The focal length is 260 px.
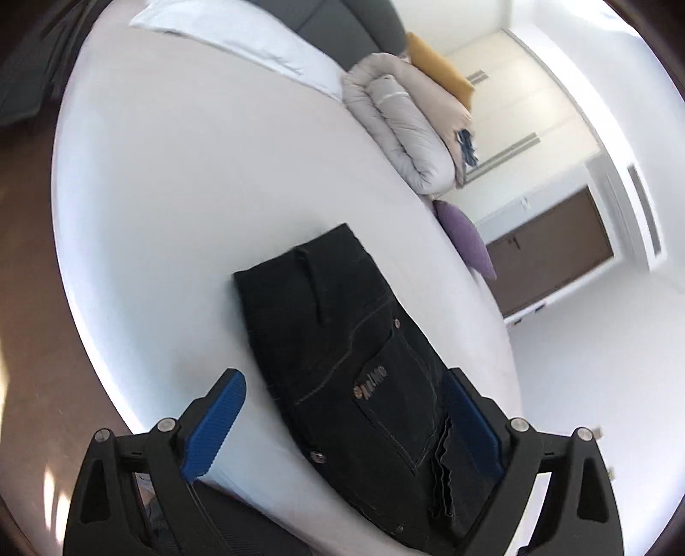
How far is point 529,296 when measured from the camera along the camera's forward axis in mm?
2769

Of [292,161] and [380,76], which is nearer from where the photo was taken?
[292,161]

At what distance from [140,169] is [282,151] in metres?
0.205

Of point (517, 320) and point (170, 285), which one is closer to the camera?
point (170, 285)

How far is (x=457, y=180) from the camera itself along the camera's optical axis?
4.069 ft

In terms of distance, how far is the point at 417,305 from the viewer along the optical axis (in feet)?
1.320

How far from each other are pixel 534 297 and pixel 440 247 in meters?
2.872

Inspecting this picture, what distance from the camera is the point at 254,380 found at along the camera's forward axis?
0.152m

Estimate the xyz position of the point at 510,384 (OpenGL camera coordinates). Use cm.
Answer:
(65.1, -33.5, -82.8)

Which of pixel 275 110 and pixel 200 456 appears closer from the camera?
pixel 200 456

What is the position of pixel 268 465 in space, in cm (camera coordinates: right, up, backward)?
(-4.3, -10.0, -13.0)

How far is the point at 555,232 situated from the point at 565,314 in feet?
3.155

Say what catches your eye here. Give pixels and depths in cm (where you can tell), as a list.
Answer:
- yellow cushion (441, 72)
- purple pillow (466, 239): 110.1 cm
- brown door (552, 252): 240.2 cm
- white bed (192, 192): 17.3 cm
- rolled beige duvet (407, 124): 86.2 cm

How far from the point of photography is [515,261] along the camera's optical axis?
2.720 metres

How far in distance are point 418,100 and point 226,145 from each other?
98.7cm

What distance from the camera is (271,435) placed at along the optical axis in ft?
0.465

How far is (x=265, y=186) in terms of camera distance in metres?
0.244

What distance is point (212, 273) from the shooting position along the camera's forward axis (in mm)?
162
